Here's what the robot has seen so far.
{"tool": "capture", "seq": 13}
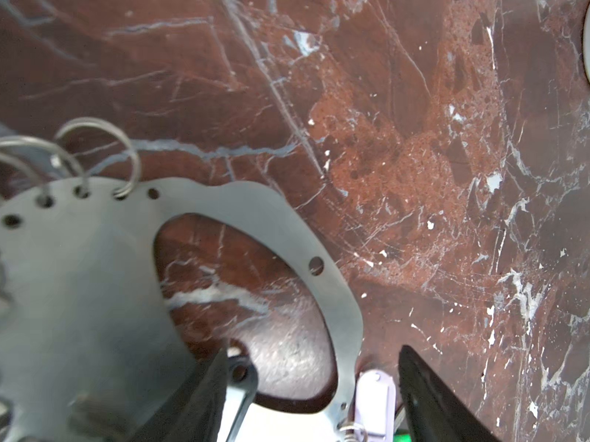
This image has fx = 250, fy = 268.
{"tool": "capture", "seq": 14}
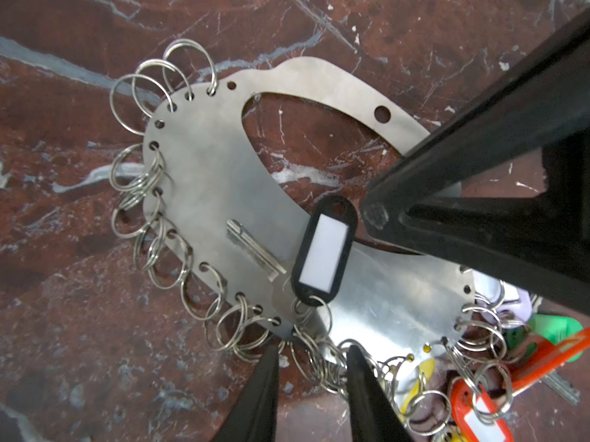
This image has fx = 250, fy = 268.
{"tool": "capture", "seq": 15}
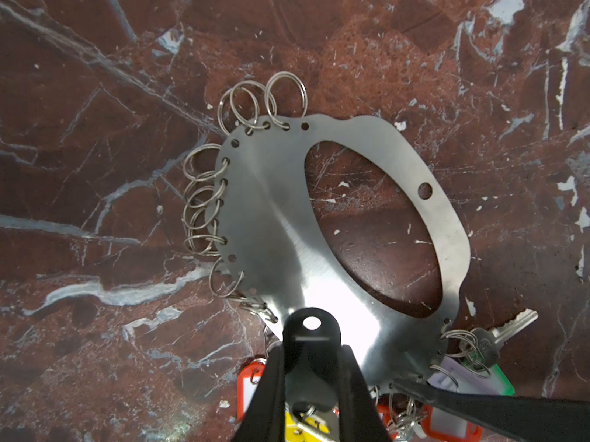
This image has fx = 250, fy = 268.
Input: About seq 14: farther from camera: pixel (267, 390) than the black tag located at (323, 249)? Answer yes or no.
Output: no
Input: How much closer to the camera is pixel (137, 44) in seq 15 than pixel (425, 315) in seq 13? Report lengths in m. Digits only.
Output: 0.034
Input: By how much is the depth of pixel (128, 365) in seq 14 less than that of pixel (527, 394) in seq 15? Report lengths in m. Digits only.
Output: 0.044
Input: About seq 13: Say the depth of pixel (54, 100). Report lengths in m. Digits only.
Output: 0.083
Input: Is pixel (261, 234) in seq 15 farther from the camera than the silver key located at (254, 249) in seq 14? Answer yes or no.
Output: yes
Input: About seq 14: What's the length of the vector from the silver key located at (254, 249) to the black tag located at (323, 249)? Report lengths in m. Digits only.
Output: 0.032
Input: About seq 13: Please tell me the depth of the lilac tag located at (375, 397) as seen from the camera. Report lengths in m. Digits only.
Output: 0.139
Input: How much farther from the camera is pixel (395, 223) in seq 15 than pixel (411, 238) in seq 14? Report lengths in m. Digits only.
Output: 0.059
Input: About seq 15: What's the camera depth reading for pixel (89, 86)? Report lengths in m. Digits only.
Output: 0.132
